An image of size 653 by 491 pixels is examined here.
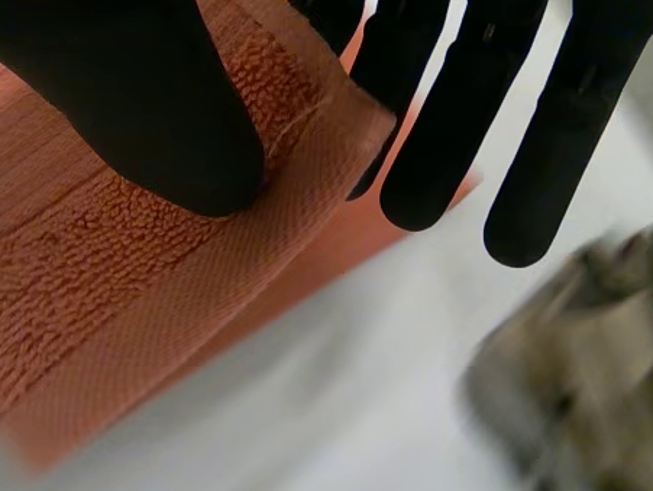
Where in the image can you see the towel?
(100, 296)

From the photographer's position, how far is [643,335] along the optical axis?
8.21 inches

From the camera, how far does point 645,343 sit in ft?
0.683

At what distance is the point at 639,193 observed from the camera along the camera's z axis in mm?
482

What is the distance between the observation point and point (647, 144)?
54.5 cm

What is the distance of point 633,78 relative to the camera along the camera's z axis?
554 mm

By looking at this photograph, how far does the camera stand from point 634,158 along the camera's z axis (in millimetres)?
509

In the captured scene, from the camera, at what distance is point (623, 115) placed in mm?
541
